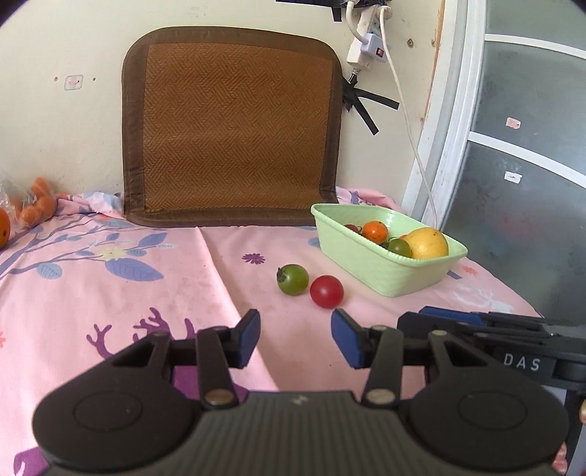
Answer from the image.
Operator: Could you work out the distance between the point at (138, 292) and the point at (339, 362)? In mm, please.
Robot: approx 174 millimeters
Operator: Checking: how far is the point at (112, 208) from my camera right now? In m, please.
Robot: 0.343 meters, roughly.
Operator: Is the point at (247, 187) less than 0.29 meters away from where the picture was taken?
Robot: No.
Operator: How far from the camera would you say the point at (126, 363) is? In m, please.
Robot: Its depth is about 0.071 meters.
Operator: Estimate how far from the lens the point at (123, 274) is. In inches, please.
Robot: I'd say 8.7 inches.
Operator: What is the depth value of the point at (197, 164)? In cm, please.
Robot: About 41.1 centimeters.
